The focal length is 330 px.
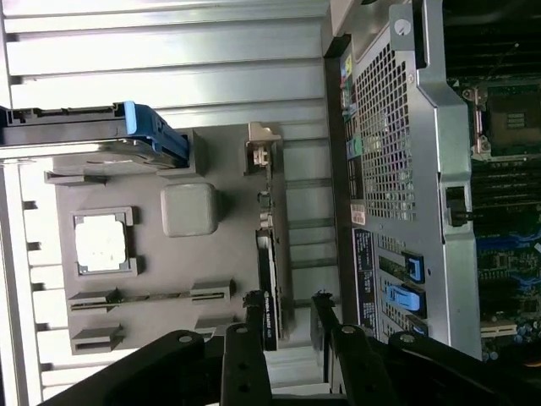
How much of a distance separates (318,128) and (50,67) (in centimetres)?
26.5

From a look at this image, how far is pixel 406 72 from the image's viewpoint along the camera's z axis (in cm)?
18.4

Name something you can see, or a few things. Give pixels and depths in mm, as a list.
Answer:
- gpu (269, 283): 248 mm

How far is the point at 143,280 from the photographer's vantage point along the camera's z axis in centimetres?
31.7

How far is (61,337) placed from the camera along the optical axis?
32.5 centimetres

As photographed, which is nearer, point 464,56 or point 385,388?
point 385,388

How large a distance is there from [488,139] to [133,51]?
348 millimetres

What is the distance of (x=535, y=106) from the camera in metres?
0.313

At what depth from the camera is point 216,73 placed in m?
0.320

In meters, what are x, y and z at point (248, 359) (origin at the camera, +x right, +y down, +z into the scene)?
(-0.005, 0.040, 0.088)

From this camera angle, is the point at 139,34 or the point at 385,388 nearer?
the point at 385,388

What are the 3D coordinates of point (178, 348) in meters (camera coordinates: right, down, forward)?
(-0.026, 0.040, 0.094)

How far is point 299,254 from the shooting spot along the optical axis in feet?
1.079

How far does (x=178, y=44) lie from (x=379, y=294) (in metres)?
0.305

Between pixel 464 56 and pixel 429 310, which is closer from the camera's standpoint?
pixel 429 310

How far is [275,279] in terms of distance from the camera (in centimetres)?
25.0

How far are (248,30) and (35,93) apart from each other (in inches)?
8.45

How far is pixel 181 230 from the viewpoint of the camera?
0.179 m
